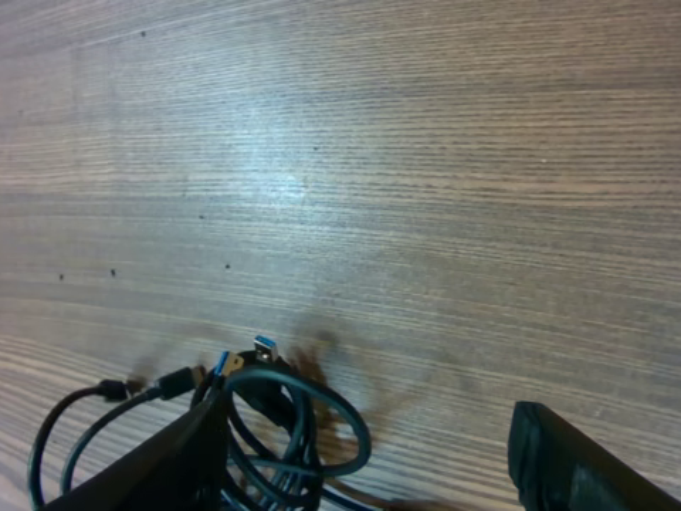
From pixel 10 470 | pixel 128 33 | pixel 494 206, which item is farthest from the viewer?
pixel 10 470

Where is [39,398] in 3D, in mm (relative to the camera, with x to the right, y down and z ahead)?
(-242, 115, 387)

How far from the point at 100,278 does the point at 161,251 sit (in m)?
0.064

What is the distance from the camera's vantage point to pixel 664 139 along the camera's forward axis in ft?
0.599

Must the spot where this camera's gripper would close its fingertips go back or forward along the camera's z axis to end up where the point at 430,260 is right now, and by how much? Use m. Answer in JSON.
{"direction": "forward", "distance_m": 0.138}

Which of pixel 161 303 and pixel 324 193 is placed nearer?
pixel 324 193

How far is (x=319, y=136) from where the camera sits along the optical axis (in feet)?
0.838

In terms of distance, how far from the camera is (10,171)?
0.380 meters

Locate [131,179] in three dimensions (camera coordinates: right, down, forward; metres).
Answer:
(-0.141, -0.051, 0.322)

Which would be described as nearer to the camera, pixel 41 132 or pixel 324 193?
pixel 324 193

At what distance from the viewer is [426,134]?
229mm

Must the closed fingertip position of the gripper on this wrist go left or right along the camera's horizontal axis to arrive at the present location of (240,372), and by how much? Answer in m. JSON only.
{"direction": "left", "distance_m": 0.059}

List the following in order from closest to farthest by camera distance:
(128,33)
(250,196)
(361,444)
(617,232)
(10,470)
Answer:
(617,232), (361,444), (250,196), (128,33), (10,470)

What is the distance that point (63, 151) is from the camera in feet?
1.149

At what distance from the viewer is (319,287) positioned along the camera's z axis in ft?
0.863

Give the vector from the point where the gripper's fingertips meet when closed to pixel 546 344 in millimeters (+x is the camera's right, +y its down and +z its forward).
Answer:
(91, 7, 116)

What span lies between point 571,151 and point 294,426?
0.203m

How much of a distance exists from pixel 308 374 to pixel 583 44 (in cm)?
21.9

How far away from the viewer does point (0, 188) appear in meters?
0.387

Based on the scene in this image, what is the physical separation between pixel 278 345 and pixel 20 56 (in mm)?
301

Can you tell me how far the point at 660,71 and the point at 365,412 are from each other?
8.56 inches

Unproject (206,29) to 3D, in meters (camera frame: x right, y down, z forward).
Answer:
(-0.081, -0.137, 0.284)

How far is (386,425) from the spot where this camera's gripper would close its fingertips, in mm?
169

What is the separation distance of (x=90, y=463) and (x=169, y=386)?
0.398 feet

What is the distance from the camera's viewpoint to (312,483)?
261mm

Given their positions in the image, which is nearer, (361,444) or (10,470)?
(361,444)

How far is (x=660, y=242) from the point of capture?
0.186 meters
